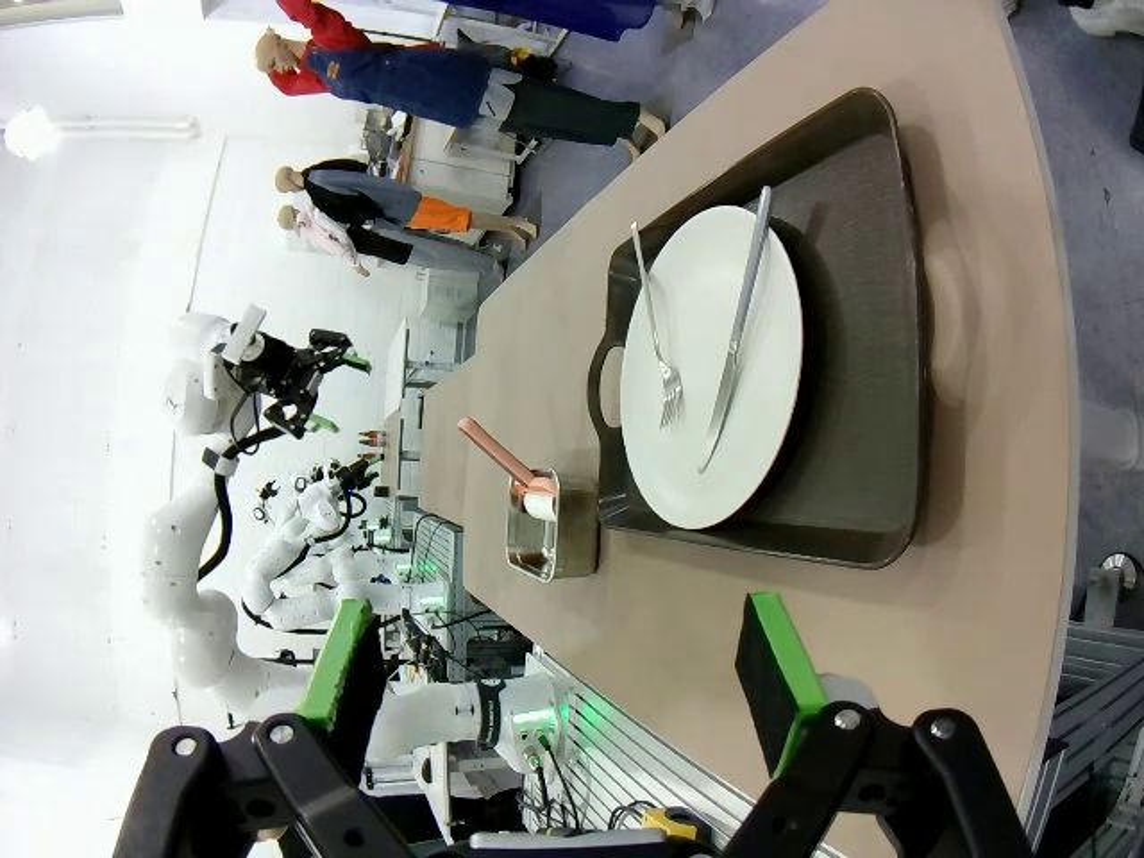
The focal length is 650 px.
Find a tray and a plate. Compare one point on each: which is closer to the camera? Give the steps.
Tray: at (835, 501), depth ≈ 38.7 cm
Plate: at (698, 272), depth ≈ 52.9 cm
Comparison: 38.7 < 52.9
Closer to the camera: tray
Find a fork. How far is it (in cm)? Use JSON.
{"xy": [672, 385], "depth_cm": 55.7}
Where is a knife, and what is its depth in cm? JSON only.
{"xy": [728, 379], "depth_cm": 47.6}
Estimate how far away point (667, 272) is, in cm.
56.8
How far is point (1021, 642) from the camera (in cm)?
25.3
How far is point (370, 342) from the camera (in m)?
5.537
